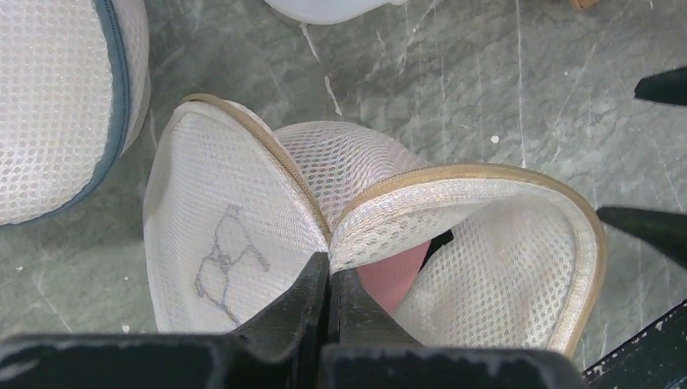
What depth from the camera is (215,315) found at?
0.638 ft

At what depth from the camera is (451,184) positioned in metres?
0.14

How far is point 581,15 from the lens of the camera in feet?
1.26

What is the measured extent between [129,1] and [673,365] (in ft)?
1.71

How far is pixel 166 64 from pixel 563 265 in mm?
267

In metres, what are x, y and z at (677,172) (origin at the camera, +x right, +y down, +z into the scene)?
(0.329, -0.022, 0.407)

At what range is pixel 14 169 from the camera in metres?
0.19

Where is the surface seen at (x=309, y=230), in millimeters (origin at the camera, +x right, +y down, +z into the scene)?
(-12, 13, 147)

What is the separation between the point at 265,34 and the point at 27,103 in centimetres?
16.5

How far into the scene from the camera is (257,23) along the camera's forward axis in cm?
30.5

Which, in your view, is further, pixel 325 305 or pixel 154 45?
pixel 154 45

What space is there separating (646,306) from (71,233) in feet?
1.58

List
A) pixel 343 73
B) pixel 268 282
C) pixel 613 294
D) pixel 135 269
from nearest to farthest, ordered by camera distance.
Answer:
pixel 268 282 < pixel 135 269 < pixel 343 73 < pixel 613 294

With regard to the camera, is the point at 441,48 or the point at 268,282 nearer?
the point at 268,282

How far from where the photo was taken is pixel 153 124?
28.3 cm

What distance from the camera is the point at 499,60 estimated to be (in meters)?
0.36

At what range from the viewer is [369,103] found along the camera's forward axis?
324 mm
